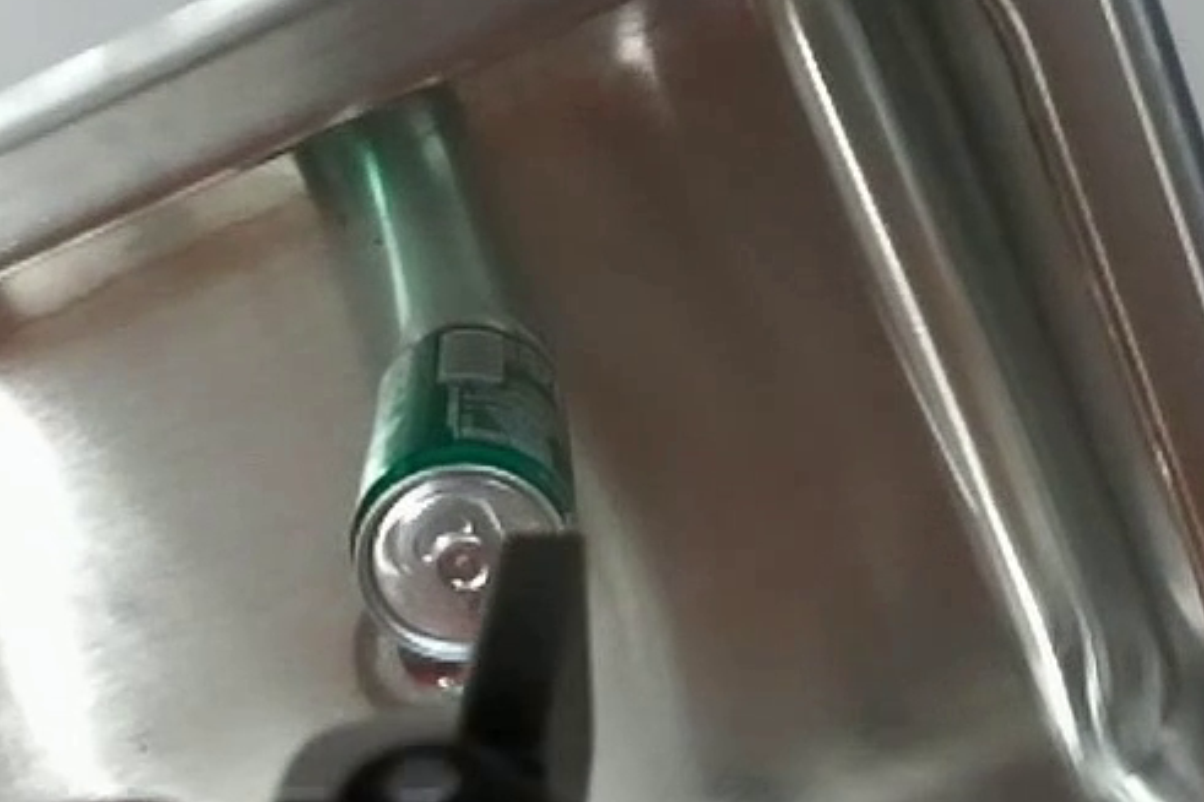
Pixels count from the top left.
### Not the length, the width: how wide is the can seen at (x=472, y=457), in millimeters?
Best guess: 52mm.

